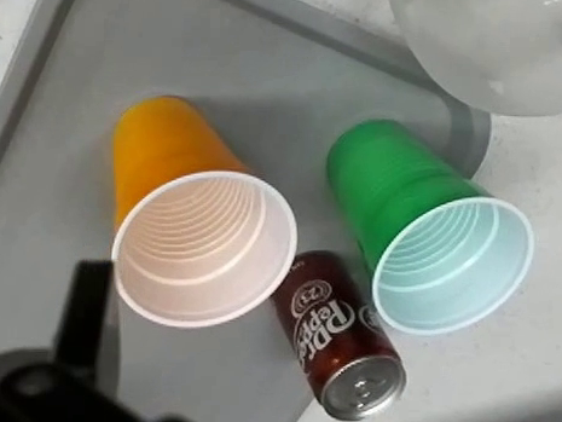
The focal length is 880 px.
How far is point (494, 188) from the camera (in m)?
0.61
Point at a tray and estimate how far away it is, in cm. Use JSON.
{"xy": [151, 24], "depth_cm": 48.8}
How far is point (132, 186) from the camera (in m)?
0.43
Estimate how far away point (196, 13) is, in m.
0.49
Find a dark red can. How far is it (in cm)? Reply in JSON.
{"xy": [345, 351], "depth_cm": 52.3}
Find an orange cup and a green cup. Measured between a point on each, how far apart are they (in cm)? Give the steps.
Orange cup: at (206, 242), depth ~ 49.0 cm
Green cup: at (447, 240), depth ~ 52.2 cm
Gap in the image plane ~ 14.4 cm
Depth gap = 52.2 - 49.0 = 3.2 cm
Distance = sqrt(gap in the image plane**2 + depth gap**2) = sqrt(14.4**2 + 3.2**2) = 14.8 cm
